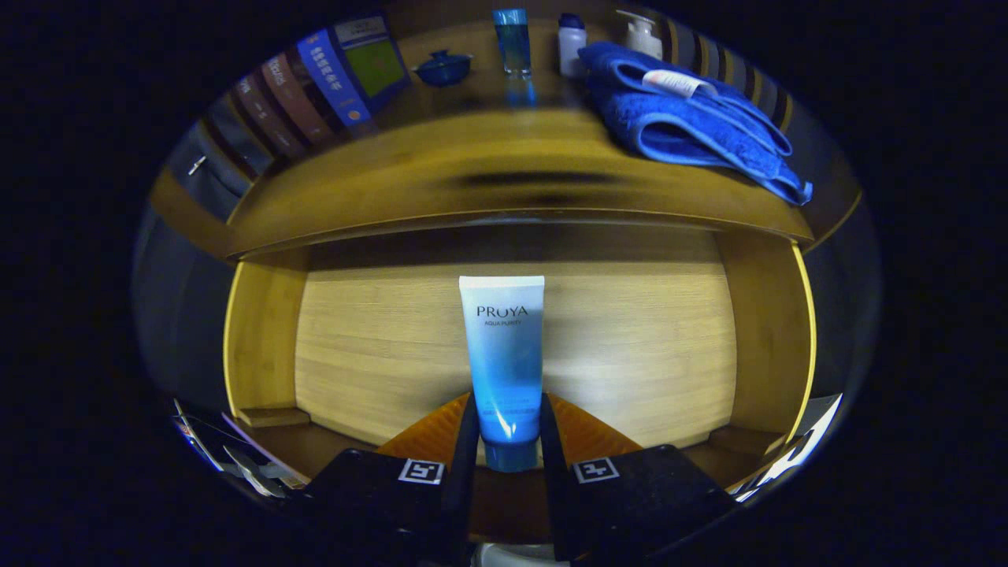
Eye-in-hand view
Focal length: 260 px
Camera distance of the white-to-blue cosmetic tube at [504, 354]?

approx. 110 millimetres

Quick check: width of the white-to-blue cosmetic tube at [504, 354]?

approx. 33 millimetres

